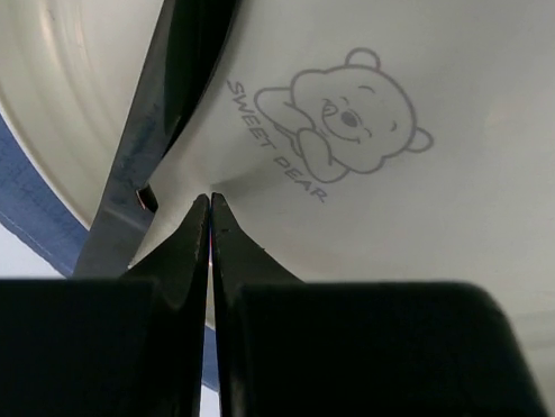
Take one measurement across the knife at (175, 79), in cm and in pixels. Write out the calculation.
Physical size ≈ 1.8 cm
Opposite edges: (143, 69), (205, 89)
Apparent size = sqrt((205 - 143)^2 + (89 - 69)^2) = 65 px
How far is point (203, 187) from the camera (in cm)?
14.6
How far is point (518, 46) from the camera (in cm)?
7.7
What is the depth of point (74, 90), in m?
0.142
